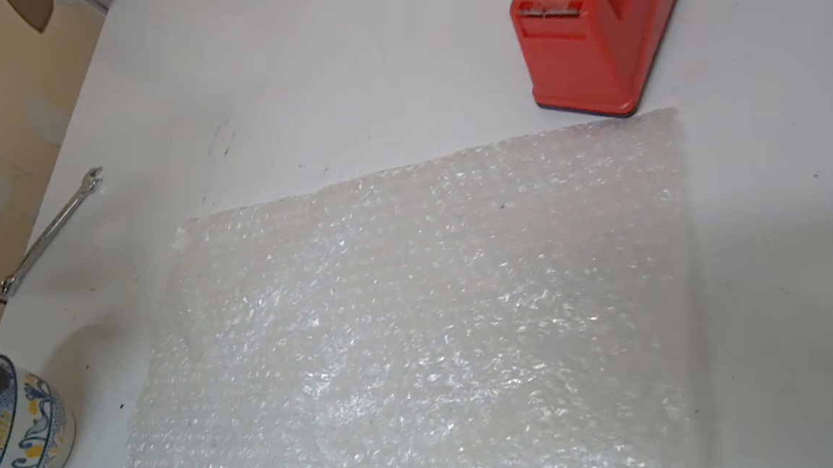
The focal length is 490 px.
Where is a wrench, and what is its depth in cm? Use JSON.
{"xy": [53, 231], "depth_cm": 52.1}
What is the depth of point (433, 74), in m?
0.336
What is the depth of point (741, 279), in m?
0.217
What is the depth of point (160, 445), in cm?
34.8
